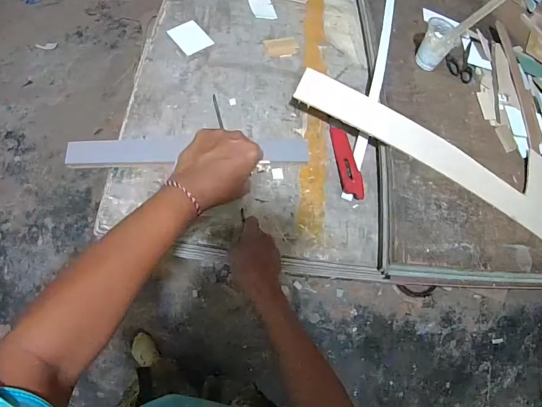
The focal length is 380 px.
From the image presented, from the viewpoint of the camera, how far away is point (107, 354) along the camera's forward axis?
112.2 centimetres

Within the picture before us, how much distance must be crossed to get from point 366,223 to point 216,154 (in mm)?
321

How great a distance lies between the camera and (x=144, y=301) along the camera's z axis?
123.7 cm

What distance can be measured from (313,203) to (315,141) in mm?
110

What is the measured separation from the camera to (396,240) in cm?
53.0

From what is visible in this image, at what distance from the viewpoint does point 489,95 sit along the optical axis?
671 mm

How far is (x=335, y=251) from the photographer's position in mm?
571

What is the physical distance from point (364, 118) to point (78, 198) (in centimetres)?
114.7

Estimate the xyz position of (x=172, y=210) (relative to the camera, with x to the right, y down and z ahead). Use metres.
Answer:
(-0.083, 0.006, 0.312)

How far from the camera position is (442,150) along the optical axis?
0.603 m

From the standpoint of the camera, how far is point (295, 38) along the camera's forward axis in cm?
70.9

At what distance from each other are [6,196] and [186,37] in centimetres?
113.5

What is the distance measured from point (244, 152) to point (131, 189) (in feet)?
0.853

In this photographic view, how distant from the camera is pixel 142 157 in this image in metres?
0.573

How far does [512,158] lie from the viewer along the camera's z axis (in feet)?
2.063

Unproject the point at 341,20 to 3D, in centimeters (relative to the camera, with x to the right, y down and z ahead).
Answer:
(16.7, -39.1, 75.0)

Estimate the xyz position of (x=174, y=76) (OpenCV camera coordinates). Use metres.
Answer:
(-0.168, -0.228, 0.636)

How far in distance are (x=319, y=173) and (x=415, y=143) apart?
0.567 ft
